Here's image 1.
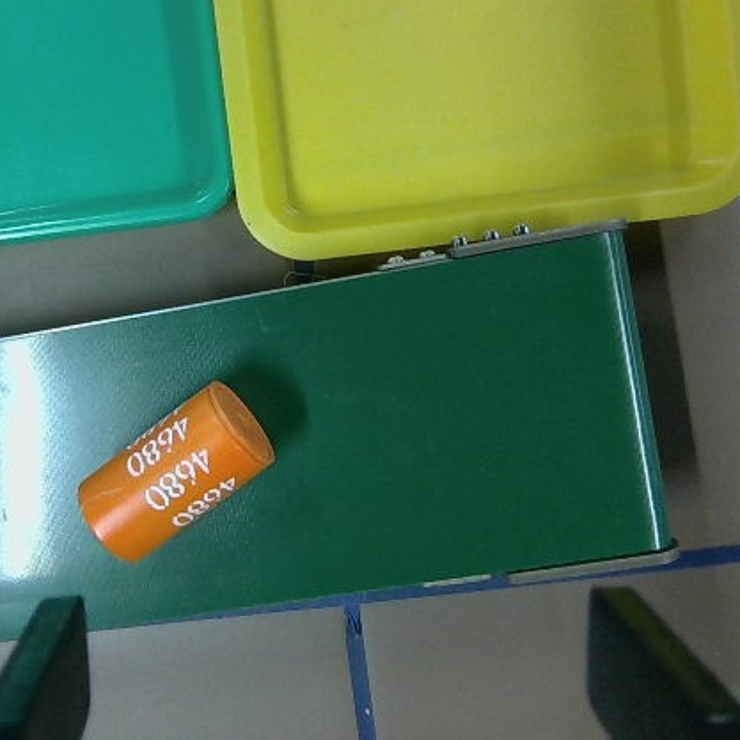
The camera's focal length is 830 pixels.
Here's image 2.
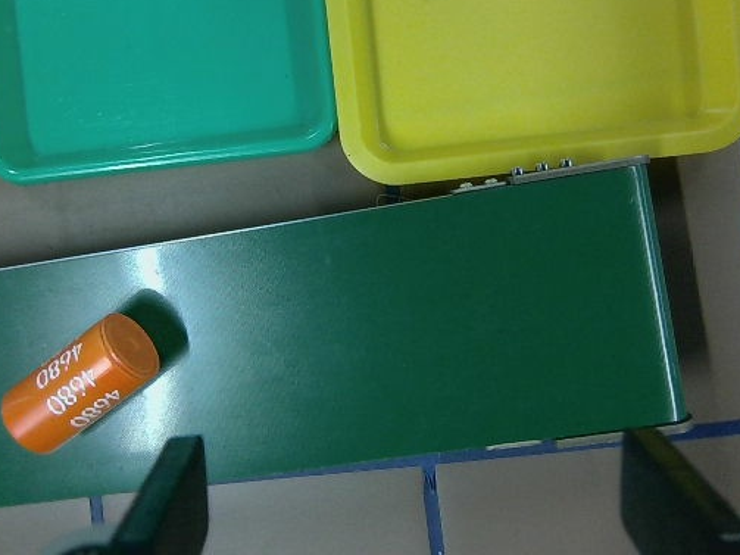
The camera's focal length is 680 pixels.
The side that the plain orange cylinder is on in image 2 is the left.
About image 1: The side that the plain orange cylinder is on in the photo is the left.
